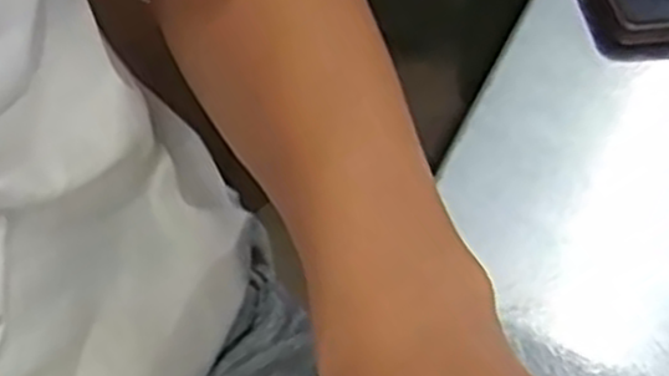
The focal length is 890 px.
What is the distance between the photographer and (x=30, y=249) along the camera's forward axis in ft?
1.14

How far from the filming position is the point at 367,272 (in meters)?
0.25

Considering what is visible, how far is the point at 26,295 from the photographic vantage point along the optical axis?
347 millimetres

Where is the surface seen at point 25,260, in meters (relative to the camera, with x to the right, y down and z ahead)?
(-0.118, 0.028, 0.346)

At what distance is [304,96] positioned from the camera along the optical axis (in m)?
0.30

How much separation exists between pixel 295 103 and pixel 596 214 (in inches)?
6.15

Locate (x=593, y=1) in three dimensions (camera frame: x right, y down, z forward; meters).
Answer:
(0.113, -0.081, 0.385)

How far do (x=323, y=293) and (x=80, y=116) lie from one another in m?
0.14

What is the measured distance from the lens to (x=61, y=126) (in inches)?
13.47

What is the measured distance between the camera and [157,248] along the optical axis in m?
0.41

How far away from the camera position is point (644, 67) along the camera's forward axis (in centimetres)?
37.2

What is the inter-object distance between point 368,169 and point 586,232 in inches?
5.64

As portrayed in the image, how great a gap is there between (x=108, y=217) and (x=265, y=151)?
11.5 centimetres

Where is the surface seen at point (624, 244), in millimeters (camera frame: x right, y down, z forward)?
(124, 24, 376)

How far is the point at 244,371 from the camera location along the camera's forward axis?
43.1cm

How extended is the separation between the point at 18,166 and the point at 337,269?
136 millimetres

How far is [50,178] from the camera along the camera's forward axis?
13.19 inches
